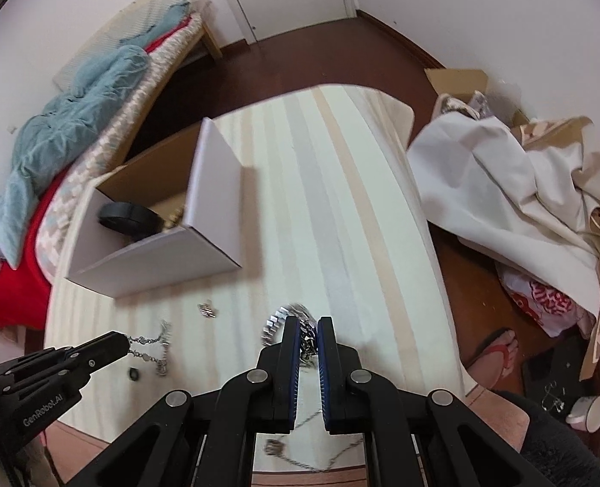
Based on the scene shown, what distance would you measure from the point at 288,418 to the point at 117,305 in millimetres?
272

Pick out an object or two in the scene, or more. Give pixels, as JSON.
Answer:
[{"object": "thin silver chain", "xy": [165, 344]}, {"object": "teal blanket", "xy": [66, 108]}]

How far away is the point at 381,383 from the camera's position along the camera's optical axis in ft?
0.239

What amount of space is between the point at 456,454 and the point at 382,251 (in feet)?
0.510

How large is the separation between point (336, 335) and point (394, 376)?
0.049 meters

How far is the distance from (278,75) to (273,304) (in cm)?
147.1

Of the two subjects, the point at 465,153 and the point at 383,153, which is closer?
the point at 383,153

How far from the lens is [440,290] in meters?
0.162

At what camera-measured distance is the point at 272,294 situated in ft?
0.643

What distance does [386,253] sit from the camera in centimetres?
18.5

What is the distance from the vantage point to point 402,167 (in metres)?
0.226

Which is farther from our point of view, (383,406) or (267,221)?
(267,221)

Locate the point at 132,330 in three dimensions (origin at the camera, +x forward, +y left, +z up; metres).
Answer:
(0.221, 0.174, -0.086)

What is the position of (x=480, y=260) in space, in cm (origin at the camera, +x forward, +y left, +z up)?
(55.6, -46.0, -3.7)

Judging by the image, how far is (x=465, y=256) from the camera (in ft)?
1.885

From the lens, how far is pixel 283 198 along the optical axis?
0.234 meters

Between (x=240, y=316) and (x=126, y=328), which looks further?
(x=126, y=328)

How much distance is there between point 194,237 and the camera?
0.539 feet
